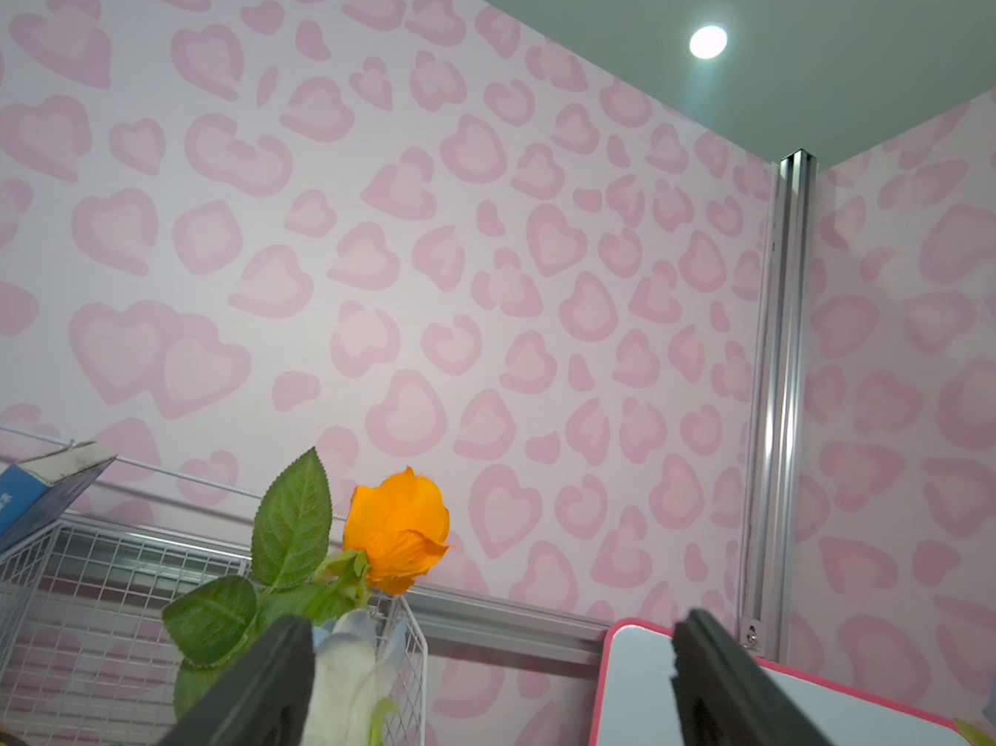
Q: how far in front of the tool tip is the orange tulip, along the approach
Measure in cm. Answer in JSON.
A: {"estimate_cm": 14.7}
Q: For the orange tulip, what's the left/right correction for the gripper in cm? Answer in JSON. Count right as positive.
A: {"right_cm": -5.0}
